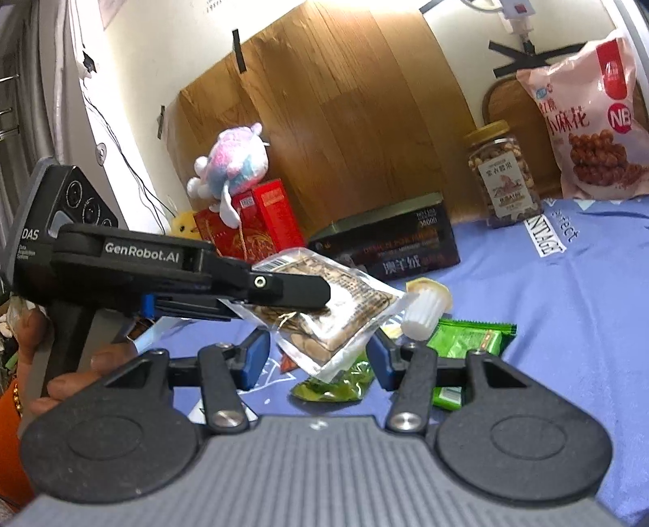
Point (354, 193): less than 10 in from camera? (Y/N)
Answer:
N.
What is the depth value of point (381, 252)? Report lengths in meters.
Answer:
Approximately 0.391 m.
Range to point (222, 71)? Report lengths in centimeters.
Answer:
Looks like 59.4 cm.
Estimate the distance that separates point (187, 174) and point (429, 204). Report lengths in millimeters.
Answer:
I get 677 mm.
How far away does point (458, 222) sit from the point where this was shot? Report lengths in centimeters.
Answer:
I'd say 51.8 cm.
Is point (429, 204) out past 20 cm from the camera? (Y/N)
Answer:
Y.
